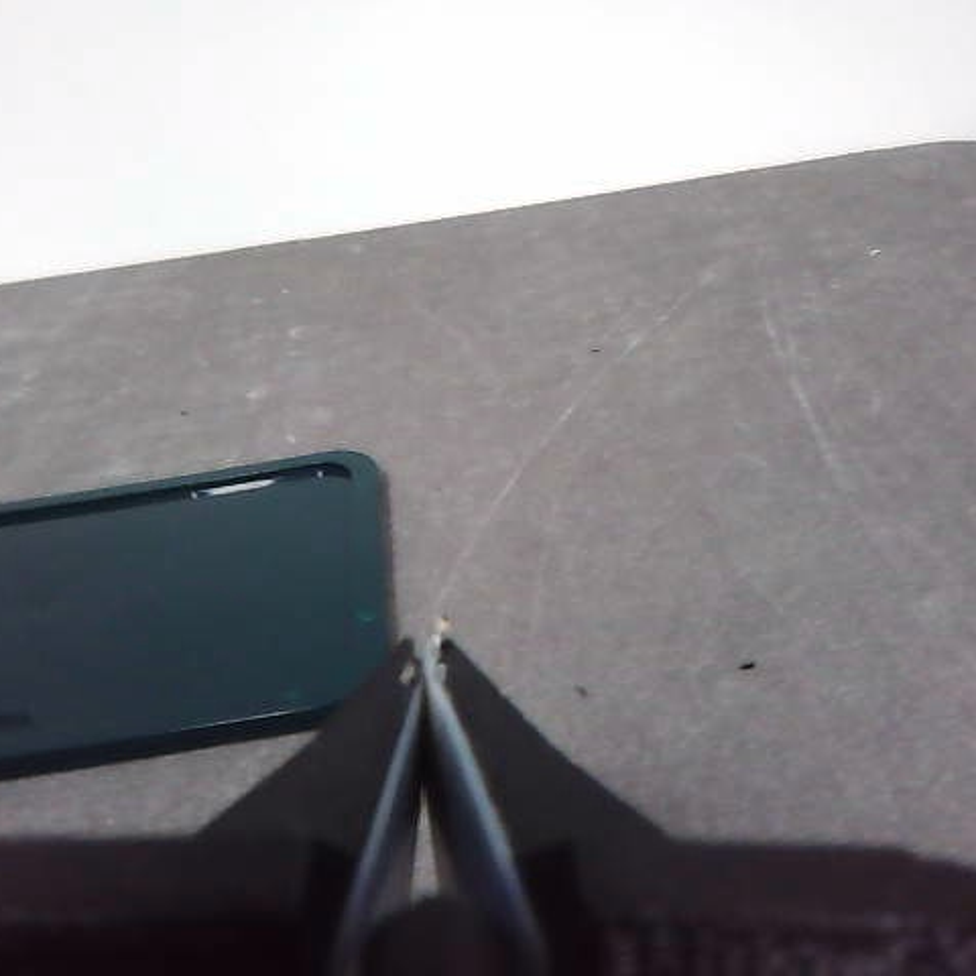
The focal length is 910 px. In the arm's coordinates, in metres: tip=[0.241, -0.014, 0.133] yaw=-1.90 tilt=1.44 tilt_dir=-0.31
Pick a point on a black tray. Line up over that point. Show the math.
Black tray: at (66, 621)
Where the gripper would land: below the image
Gap right in the image ≈ -0.151 m
Gap up in the image ≈ 0.188 m
Image right, in the arm's axes = (cos(yaw), sin(yaw)) = (cos(-1.90), sin(-1.90)) = (-0.323, -0.946)
Image up, in the arm's axes = (-sin(yaw), cos(yaw)) = (0.946, -0.323)
Move = gap right × image right + gap up × image up = -0.151 × (-0.323, -0.946) + 0.188 × (0.946, -0.323) = (0.227, 0.082) m
Goal = tip + move = (0.241, -0.014) + (0.227, 0.082) = (0.468, 0.068) m
Length of the move = √(0.227² + 0.082²) = 0.241 m
Lined up to begin with (within 0.02 m)? 0.241 ≥ 0.02, so no
